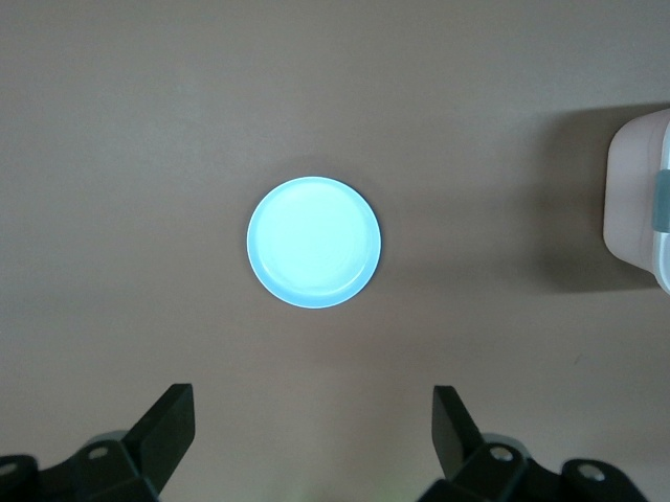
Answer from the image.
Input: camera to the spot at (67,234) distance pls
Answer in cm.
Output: 58.3 cm
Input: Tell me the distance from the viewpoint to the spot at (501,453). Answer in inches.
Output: 4.1 in
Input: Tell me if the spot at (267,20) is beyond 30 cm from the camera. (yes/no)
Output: yes
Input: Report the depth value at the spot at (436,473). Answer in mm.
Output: 661 mm
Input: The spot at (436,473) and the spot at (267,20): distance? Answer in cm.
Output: 72.2 cm
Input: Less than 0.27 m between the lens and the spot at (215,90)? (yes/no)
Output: no
